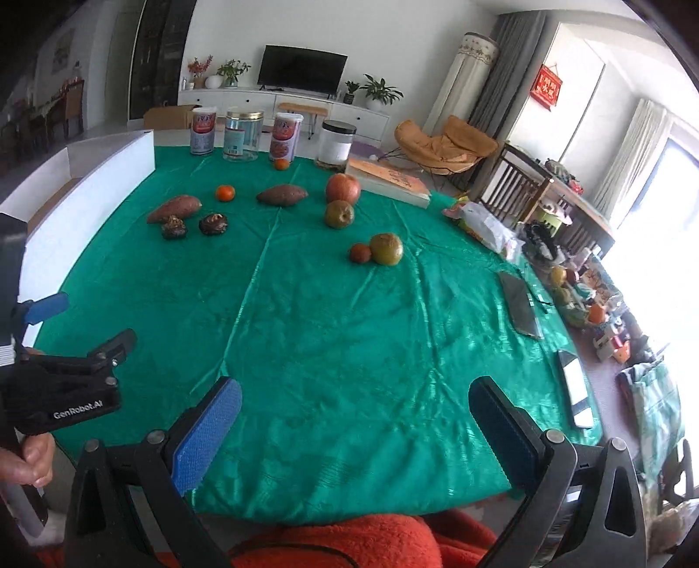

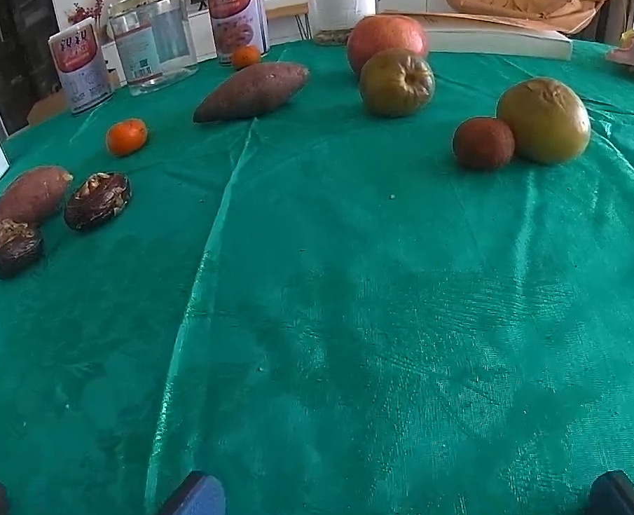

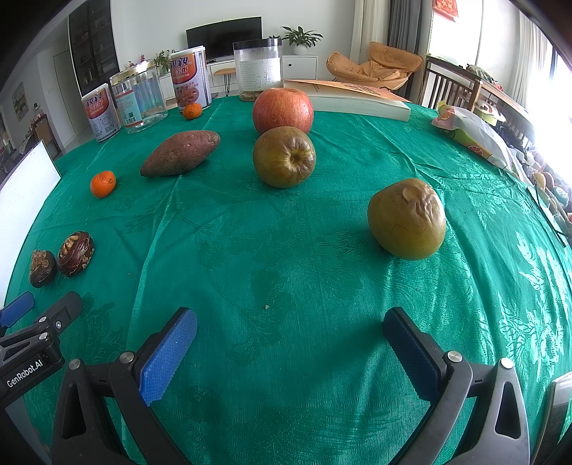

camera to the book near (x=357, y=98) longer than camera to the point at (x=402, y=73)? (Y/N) N
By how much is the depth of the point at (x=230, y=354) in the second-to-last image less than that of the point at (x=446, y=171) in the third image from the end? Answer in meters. 1.605 m
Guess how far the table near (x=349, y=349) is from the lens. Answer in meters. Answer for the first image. About 0.294 m
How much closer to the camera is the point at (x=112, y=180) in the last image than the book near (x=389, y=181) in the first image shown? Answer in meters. 0.402 m
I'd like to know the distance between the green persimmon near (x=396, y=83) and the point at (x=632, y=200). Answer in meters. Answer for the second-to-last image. About 0.154 m
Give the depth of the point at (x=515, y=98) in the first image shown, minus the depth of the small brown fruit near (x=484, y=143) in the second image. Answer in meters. 1.393 m
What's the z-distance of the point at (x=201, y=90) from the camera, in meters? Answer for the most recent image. About 0.281 m
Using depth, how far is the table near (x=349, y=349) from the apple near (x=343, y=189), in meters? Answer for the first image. About 0.302 m
